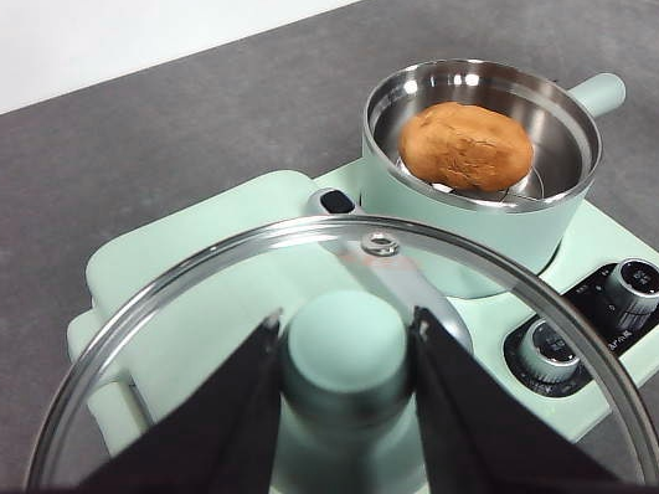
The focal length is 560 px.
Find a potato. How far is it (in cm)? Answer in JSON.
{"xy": [466, 145], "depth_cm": 37.1}
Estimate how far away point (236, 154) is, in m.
0.558
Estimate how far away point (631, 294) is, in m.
0.365
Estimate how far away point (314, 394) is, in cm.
11.1
